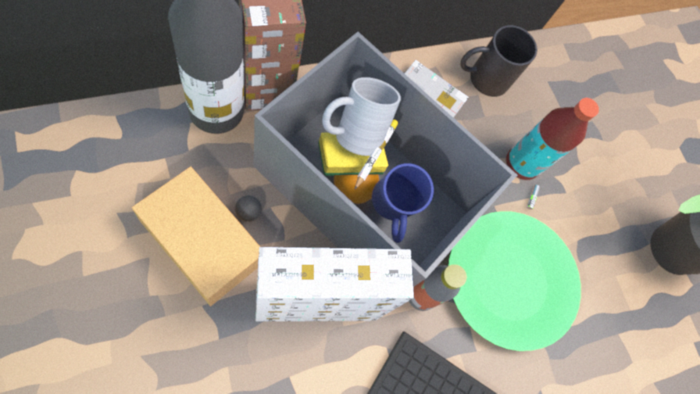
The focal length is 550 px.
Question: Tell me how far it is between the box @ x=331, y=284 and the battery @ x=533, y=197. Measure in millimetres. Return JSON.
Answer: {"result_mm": 460}

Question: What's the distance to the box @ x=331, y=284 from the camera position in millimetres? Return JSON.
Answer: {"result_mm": 612}

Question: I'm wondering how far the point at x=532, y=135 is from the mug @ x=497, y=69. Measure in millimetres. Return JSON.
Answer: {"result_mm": 137}

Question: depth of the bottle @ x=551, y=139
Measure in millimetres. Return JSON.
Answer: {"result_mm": 816}

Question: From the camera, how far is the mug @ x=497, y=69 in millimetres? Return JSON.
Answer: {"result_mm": 916}

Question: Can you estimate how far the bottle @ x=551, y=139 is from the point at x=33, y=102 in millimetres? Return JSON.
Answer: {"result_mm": 1166}

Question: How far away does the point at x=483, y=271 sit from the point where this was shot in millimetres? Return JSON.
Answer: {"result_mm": 865}

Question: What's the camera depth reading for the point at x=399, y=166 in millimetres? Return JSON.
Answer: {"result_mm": 739}

